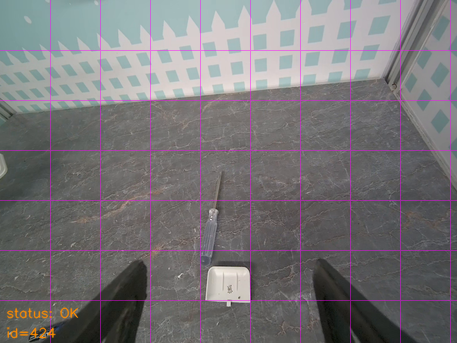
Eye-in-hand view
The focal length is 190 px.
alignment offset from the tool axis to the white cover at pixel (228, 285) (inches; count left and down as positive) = 0.0, 5.8
